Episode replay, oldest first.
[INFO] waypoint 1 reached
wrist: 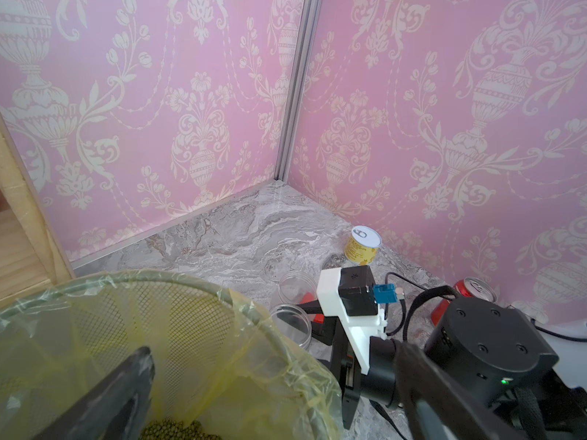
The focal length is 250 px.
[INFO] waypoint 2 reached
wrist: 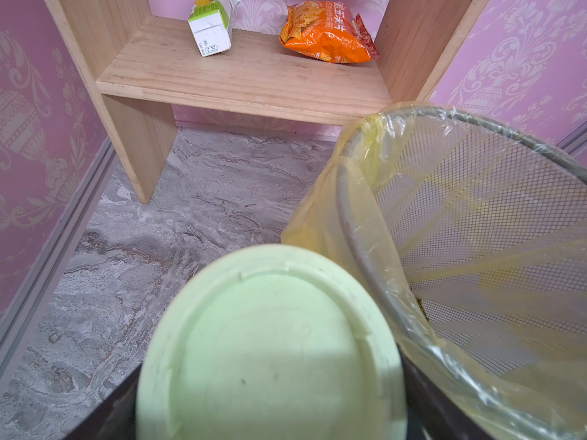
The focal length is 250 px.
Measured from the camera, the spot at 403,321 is 4.7 inches away.
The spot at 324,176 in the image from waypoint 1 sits 32.8 inches from the camera.
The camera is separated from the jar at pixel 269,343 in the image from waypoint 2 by 3.1 inches.
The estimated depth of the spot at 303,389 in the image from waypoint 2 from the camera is 3.0 inches.
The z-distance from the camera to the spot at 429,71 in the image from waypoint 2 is 10.9 inches.
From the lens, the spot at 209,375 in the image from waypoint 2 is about 2.9 inches away.
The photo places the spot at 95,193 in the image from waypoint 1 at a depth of 18.2 inches.
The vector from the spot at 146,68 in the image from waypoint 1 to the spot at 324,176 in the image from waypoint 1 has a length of 22.1 inches.
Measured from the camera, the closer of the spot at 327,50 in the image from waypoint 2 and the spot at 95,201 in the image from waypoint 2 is the spot at 327,50 in the image from waypoint 2.
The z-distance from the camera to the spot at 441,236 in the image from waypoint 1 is 26.6 inches.
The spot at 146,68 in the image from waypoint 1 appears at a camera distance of 17.1 inches.
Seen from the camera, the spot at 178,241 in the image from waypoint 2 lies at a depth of 16.1 inches.
